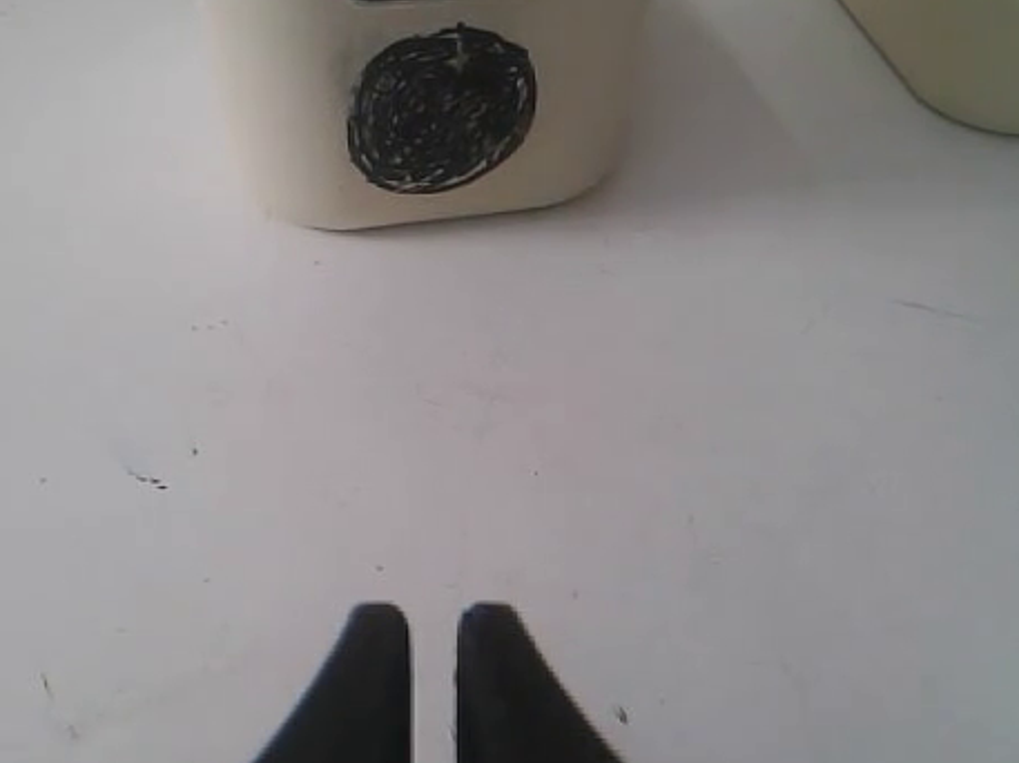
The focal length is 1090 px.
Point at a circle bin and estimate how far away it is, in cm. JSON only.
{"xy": [600, 61], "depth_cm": 37.7}
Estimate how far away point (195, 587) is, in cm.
28.8
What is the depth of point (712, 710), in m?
0.262
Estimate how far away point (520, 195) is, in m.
0.411
